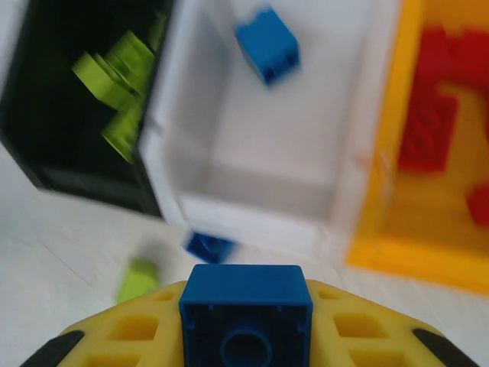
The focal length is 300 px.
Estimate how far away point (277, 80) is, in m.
0.23
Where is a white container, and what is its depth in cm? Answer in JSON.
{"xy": [251, 164], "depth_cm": 23.4}
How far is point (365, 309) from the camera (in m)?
0.07
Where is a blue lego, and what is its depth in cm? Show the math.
Position in the image: (245, 298)
Endpoints: (180, 315), (311, 315)
Size in the image = 311 - 180 = 131 px
Actual size ~ 2.9 cm
Distance = focal length * actual size / size in the image = 300 * 2.9 / 131 = 6.6 cm
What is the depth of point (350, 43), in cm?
22.7
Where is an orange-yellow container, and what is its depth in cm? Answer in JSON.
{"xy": [428, 229], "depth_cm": 20.0}
